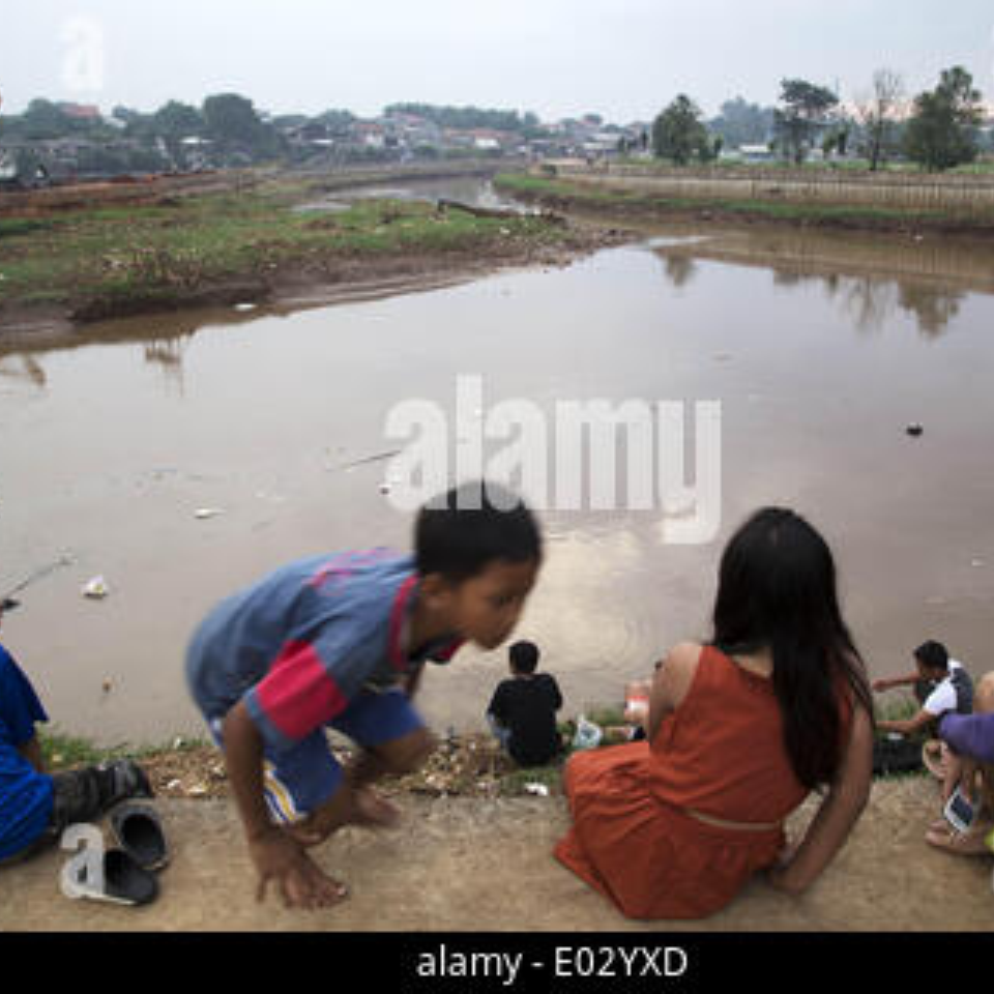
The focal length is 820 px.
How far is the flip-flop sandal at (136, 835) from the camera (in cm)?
227.9
